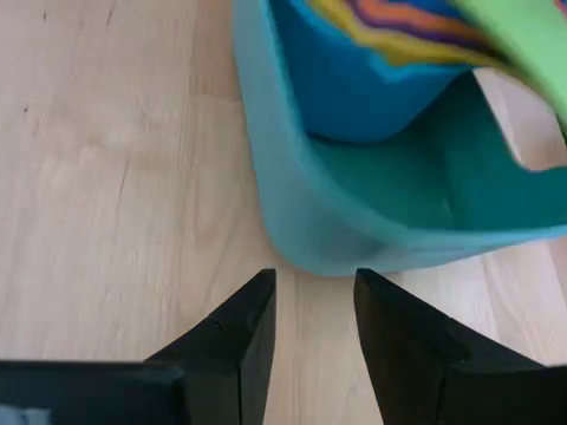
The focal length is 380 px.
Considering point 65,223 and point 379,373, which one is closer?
point 379,373

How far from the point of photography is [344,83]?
153mm

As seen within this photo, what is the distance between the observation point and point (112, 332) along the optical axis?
0.404ft

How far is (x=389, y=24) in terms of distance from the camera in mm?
133

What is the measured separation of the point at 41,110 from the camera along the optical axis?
5.80 inches

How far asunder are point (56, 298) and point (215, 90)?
0.112 meters

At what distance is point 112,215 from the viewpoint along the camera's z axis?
0.458 feet

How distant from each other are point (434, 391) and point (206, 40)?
18.4cm

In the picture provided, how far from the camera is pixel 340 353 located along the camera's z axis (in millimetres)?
146

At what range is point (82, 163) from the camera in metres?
0.144

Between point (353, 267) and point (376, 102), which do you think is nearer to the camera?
point (353, 267)

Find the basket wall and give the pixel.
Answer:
(371, 224)

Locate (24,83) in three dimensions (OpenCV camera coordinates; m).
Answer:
(-0.103, -0.051, 0.150)

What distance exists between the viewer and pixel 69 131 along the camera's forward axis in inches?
5.81

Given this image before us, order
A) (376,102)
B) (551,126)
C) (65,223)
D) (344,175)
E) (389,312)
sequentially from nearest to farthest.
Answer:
(389,312)
(65,223)
(376,102)
(344,175)
(551,126)

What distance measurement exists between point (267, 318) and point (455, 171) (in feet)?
0.500

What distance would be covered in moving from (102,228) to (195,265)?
3.6 centimetres

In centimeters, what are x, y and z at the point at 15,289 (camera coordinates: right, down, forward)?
(-8.5, 2.5, 11.9)
